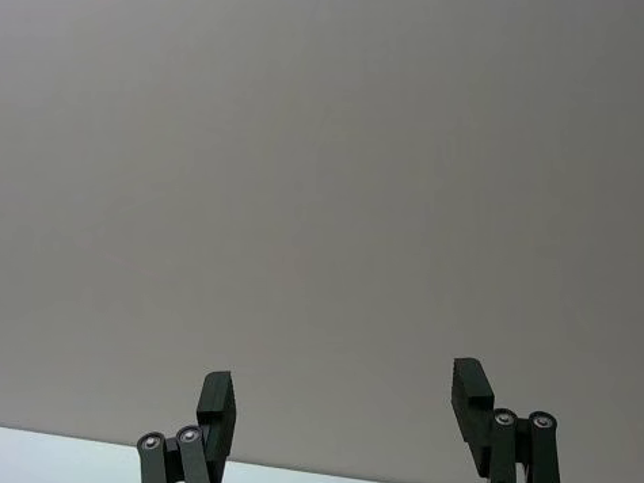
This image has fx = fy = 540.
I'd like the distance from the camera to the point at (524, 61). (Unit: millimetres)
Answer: 356
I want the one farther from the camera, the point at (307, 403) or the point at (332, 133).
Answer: point at (307, 403)
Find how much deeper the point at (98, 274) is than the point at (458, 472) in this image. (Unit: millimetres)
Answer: 85
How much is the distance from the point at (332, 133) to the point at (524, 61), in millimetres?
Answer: 148
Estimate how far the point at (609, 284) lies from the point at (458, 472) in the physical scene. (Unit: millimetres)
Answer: 202
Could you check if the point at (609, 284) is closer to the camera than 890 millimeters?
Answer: Yes
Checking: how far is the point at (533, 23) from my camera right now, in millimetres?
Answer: 348
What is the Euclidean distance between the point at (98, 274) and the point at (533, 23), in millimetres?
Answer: 447
